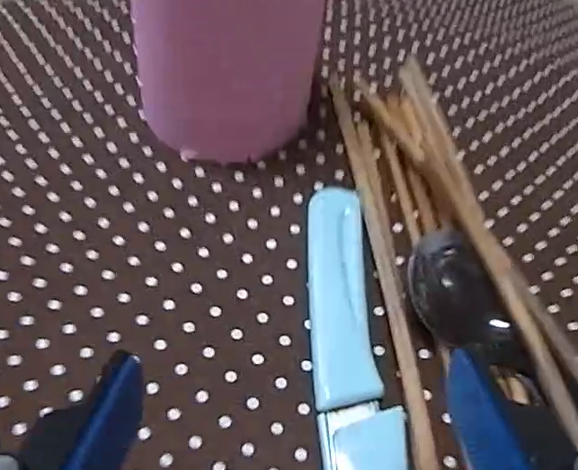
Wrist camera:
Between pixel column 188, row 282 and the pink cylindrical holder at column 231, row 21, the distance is 9.8 cm.
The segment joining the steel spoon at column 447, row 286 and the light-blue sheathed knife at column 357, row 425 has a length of 5.9 cm.
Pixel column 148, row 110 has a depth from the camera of 24.6 cm.
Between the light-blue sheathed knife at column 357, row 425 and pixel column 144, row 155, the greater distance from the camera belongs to pixel column 144, row 155.
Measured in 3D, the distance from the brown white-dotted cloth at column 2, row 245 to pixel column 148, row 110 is 9.1 cm.
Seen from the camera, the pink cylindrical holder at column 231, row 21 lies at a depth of 18.6 cm.
